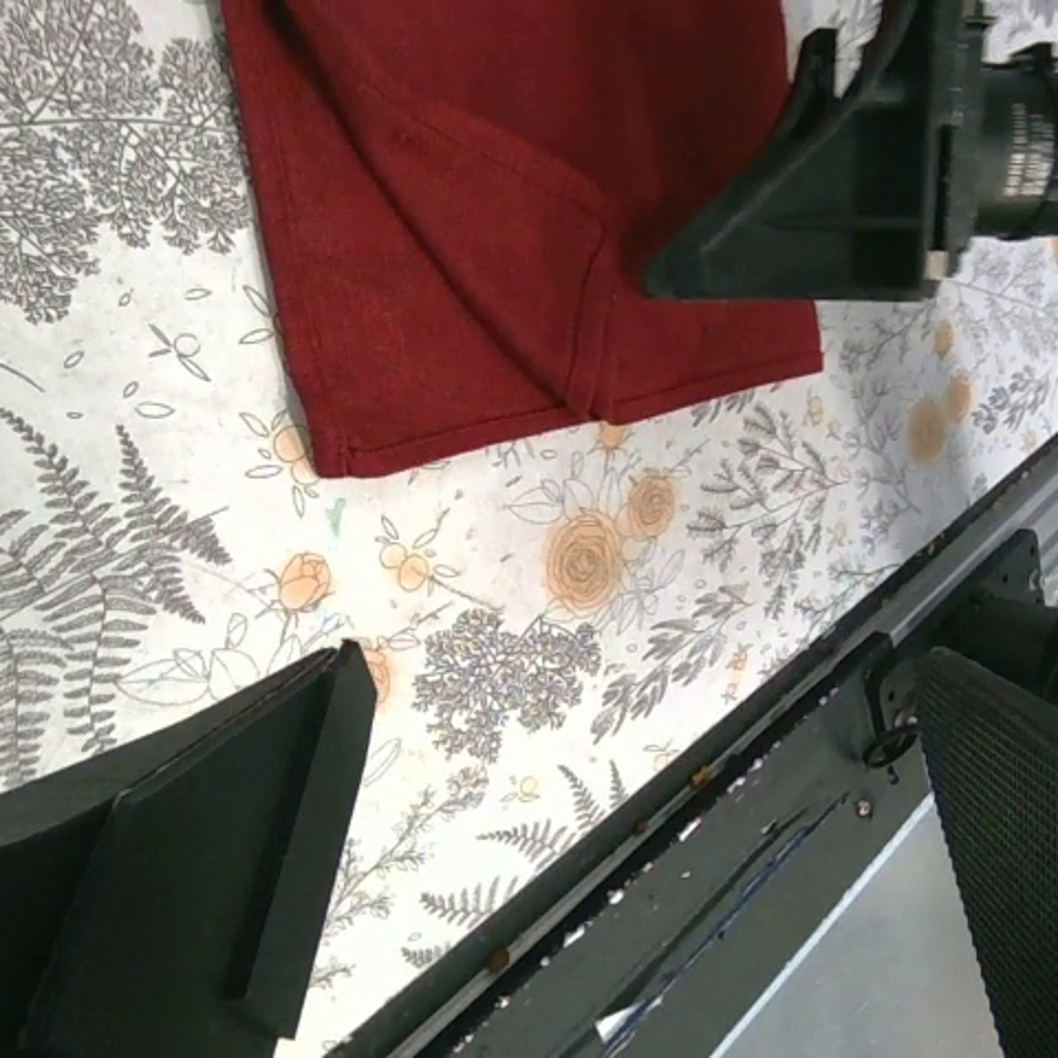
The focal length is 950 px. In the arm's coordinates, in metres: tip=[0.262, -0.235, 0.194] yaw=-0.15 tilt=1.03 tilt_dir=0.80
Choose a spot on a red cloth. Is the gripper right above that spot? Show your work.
Red cloth: at (492, 142)
Where the gripper would land: (211, 555)
Gap right in the image: about 0.095 m
Gap up in the image: about 0.138 m
Image right, in the arm's axes = (cos(yaw), sin(yaw)) = (cos(-0.15), sin(-0.15)) = (0.989, -0.149)
Image up, in the arm's axes = (-sin(yaw), cos(yaw)) = (0.149, 0.989)
Move = gap right * image right + gap up * image up = 0.095 * (0.989, -0.149) + 0.138 * (0.149, 0.989) = (0.115, 0.122) m
Goal = tip + move = (0.262, -0.235) + (0.115, 0.122) = (0.377, -0.113) m
Distance to move = sqrt(0.115^2 + 0.122^2) = 0.168 m
Lined up (within 0.02 m)? 0.168 >= 0.02, so no
